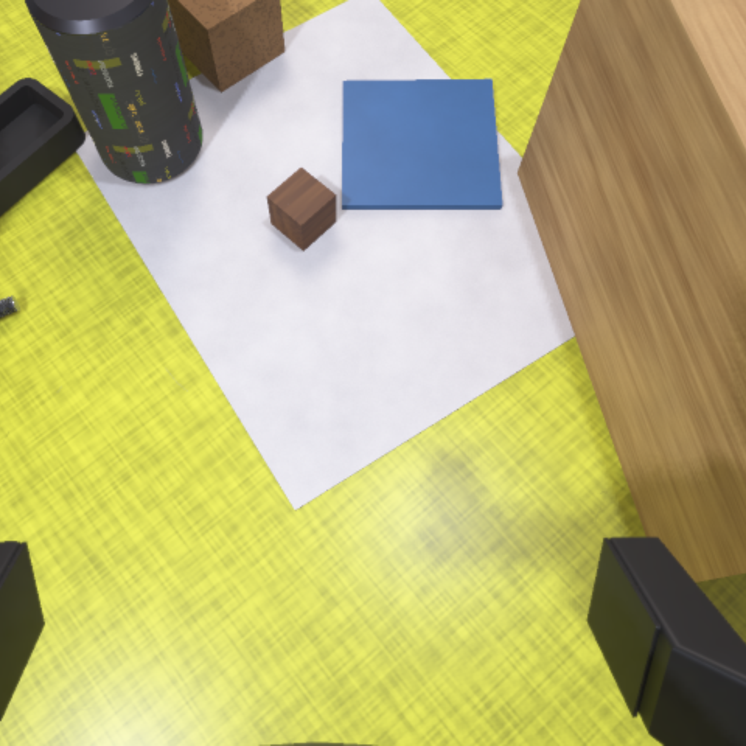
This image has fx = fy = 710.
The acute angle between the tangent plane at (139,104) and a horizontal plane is 90 deg.
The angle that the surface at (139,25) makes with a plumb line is 1 deg.
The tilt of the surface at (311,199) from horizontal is 0 deg.
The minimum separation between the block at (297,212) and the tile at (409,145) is 0.8cm.
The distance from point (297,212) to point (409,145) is 9.4cm.
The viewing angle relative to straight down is 21 deg.
